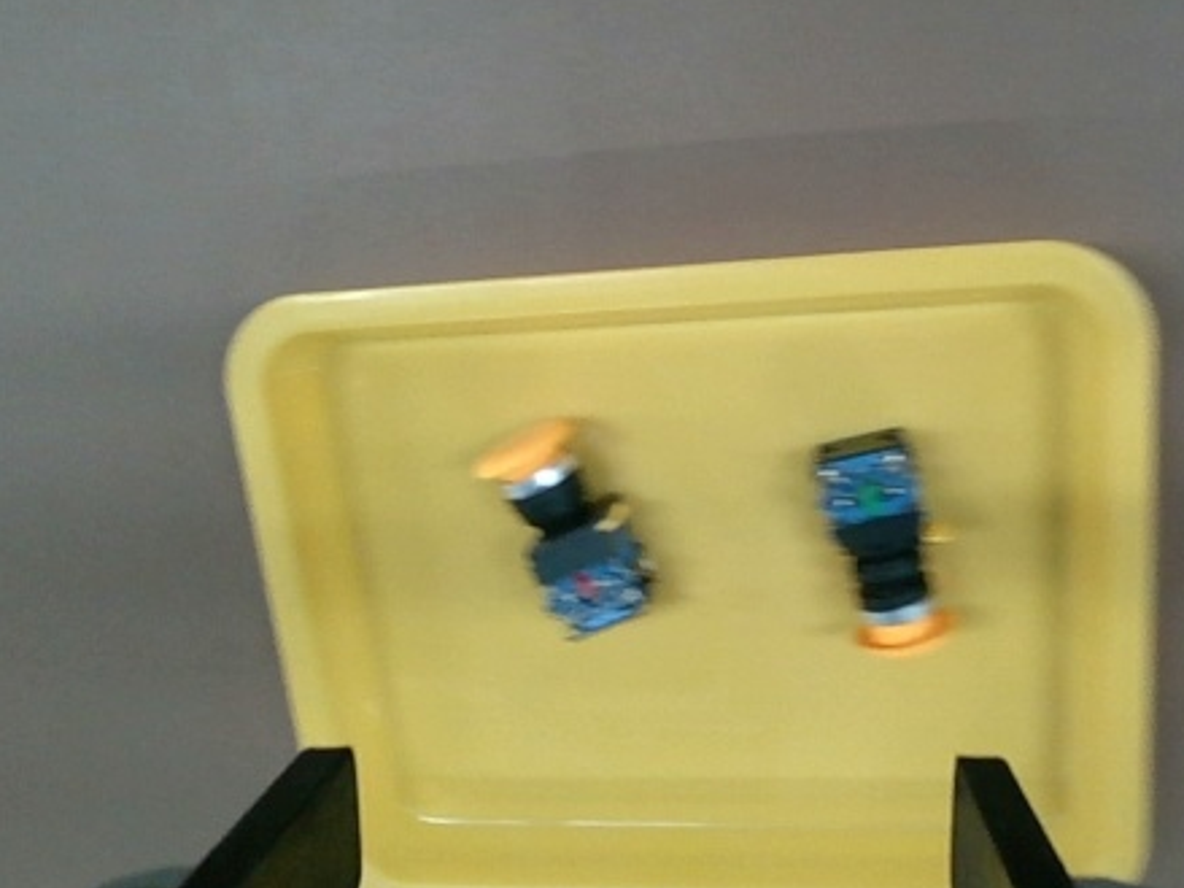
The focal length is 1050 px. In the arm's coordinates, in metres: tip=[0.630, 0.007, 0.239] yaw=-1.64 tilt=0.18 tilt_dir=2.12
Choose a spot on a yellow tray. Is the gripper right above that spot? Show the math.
Yellow tray: at (675, 279)
Going straight down, the gripper lands at: (790, 425)
Gap right in the picture ≈ -0.037 m
Gap up in the picture ≈ 0.059 m
Picture right, in the arm's axes = (cos(yaw), sin(yaw)) = (cos(-1.64), sin(-1.64)) = (-0.069, -0.998)
Picture up, in the arm's axes = (-sin(yaw), cos(yaw)) = (0.998, -0.069)
Move = gap right × picture right + gap up × picture up = -0.037 × (-0.069, -0.998) + 0.059 × (0.998, -0.069) = (0.061, 0.033) m
New position = tip + move = (0.630, 0.007) + (0.061, 0.033) = (0.691, 0.040) m
Distance to move = √(0.061² + 0.033²) = 0.069 m
Lined up (within 0.02 m)? 0.069 ≥ 0.02, so no
